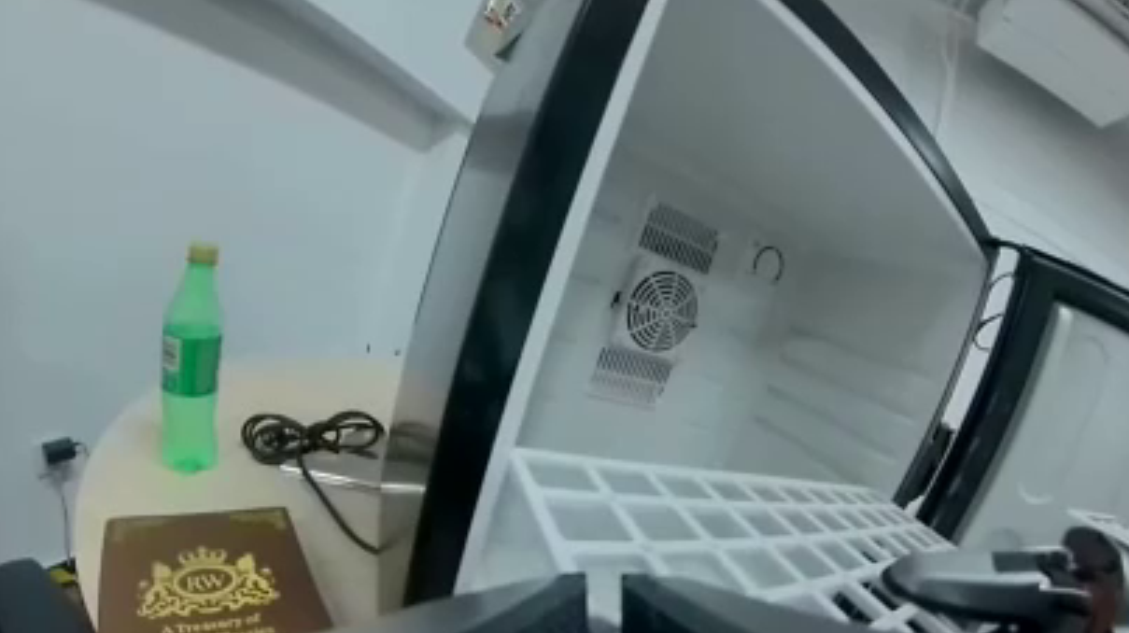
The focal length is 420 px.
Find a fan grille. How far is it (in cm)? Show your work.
Position in the image: (662, 303)
Edge pixels: (661, 270), (661, 351)
Size in pixels = 351 - 270 = 81 px
Actual size ≈ 8.3 cm
Depth = focal length · actual size / size in pixels = 420 · 8.3 / 81 = 43.0 cm
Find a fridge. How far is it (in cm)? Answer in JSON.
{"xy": [712, 273], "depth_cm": 43.1}
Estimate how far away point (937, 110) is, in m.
1.54
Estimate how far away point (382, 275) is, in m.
1.46
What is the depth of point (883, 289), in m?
0.39
